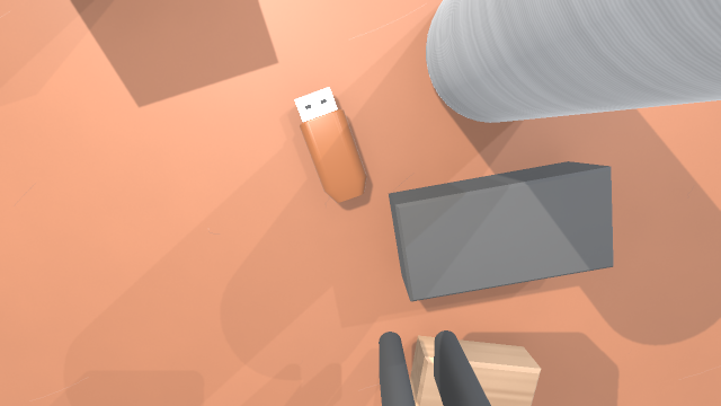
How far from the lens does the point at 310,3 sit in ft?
0.401

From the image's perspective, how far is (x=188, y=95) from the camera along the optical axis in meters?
0.128

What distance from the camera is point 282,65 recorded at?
126 mm

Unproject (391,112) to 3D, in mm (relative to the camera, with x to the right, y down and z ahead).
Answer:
(12, -36, 130)

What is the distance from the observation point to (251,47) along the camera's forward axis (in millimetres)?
125

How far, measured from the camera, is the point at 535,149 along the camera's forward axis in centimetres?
13.4

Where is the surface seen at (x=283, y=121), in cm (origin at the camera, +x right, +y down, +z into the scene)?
(-3.1, -3.2, 13.0)

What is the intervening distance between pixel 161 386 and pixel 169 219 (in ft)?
0.266

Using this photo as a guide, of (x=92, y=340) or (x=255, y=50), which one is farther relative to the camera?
(x=92, y=340)

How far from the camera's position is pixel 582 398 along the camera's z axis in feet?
0.520

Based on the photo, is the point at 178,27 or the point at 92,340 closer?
the point at 178,27

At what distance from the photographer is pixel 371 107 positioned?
13.0cm

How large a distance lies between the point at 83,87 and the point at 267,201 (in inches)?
3.21

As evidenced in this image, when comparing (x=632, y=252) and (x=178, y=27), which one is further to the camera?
(x=632, y=252)

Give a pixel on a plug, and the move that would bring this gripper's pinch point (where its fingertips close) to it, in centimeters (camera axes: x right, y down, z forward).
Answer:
[331, 146], offset (-3.0, -7.3, 1.2)

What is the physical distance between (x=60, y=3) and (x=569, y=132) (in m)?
0.201

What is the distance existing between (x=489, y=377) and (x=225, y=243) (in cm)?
12.3

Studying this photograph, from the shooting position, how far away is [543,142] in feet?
0.439

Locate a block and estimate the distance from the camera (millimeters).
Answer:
[491,367], 135 millimeters
